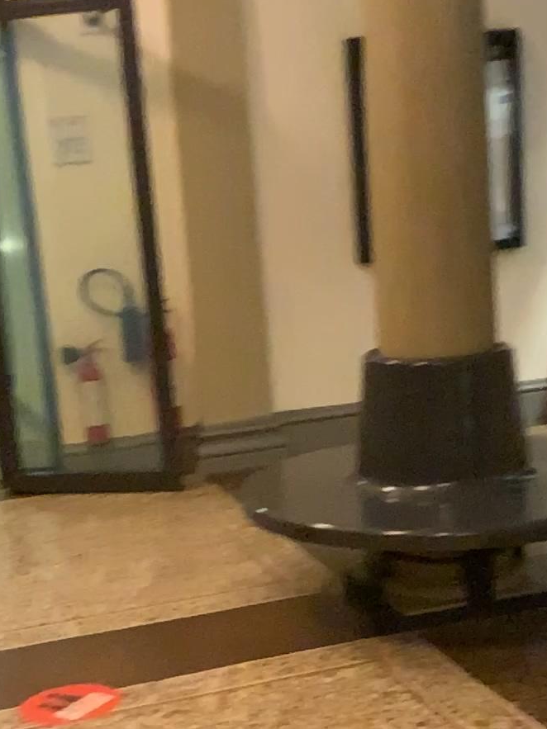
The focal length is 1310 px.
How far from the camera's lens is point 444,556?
13.5 ft

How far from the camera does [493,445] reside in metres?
4.21

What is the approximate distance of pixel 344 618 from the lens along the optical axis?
4.24 meters

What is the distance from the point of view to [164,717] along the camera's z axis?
3587 millimetres

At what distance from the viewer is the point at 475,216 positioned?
13.8ft

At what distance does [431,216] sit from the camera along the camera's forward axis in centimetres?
414

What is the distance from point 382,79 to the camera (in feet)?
13.5

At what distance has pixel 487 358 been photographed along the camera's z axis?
13.9 feet

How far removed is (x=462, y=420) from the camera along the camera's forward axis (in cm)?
417
